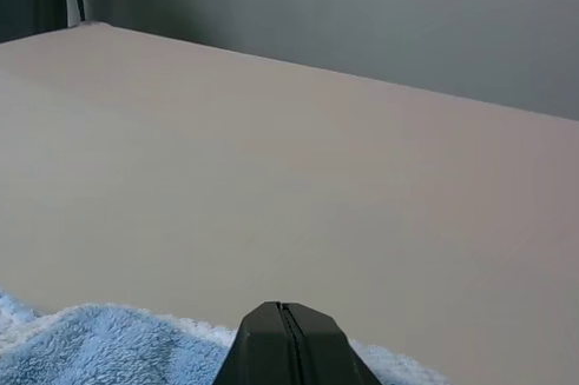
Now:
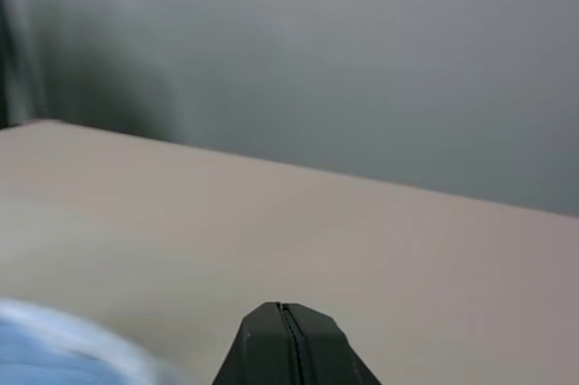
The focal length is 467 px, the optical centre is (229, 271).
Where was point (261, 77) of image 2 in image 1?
out of view
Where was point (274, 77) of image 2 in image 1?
out of view
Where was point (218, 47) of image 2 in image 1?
out of view
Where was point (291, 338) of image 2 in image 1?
on the gripper
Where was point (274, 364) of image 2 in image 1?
on the gripper
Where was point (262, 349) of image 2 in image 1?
on the gripper
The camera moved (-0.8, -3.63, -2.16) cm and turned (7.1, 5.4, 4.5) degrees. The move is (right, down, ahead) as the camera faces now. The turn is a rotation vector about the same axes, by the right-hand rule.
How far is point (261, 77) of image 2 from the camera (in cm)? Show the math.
Match in image 1: out of view, so can't triangulate
Estimated depth ≈ 83.0 cm
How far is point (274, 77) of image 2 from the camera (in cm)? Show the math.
Match in image 1: out of view, so can't triangulate
Estimated depth ≈ 82.5 cm
